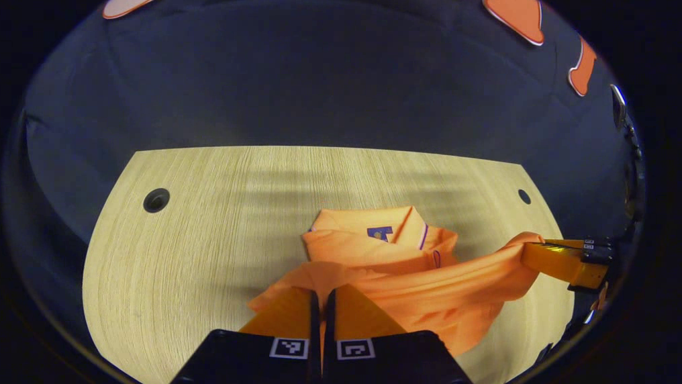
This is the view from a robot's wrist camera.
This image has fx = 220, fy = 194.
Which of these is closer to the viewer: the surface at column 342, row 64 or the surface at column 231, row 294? The surface at column 231, row 294.
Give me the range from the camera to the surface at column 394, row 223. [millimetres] 322mm.
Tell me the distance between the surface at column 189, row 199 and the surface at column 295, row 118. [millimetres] 248mm.
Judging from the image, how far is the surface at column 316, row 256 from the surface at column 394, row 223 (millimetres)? 132mm.
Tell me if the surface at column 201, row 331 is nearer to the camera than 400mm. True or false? True.
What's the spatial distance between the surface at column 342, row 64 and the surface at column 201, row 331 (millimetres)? 461mm.
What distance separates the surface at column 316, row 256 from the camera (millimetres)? 269mm.
